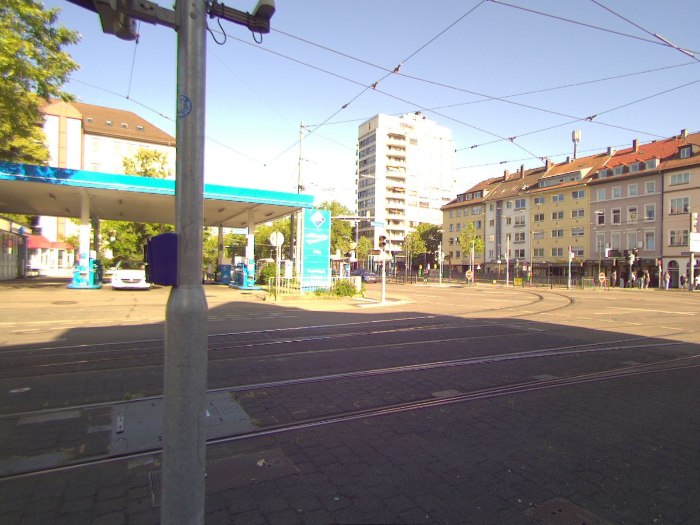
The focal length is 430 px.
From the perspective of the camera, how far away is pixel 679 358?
6424 millimetres

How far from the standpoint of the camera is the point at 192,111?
1833 millimetres

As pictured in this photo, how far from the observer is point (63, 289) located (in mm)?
18869

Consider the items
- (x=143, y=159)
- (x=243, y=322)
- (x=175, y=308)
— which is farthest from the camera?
(x=143, y=159)

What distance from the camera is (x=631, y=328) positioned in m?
9.83

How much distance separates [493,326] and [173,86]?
30.6 ft

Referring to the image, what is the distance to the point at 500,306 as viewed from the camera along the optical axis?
48.4 feet

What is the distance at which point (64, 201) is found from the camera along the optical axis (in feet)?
86.8

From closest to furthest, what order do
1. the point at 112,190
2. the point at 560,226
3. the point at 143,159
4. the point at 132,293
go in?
the point at 132,293, the point at 112,190, the point at 143,159, the point at 560,226

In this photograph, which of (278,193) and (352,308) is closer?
(352,308)

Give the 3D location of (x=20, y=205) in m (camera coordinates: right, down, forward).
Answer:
(-20.87, -3.48, 28.65)

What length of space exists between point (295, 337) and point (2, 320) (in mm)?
8932

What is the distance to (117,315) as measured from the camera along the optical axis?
513 inches

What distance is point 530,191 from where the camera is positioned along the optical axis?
232 feet

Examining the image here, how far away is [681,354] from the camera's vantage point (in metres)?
6.81

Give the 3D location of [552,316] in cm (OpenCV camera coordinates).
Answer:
(573, 148, 1187)

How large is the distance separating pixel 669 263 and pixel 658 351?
58.4 metres

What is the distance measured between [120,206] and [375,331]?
25.0 metres

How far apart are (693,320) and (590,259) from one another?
55.9 m

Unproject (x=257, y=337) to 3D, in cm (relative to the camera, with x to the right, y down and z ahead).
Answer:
(-173, 135, 816)

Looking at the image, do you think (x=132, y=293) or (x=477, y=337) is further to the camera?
(x=132, y=293)

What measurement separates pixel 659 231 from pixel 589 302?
46.5m

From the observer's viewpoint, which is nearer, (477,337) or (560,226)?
(477,337)
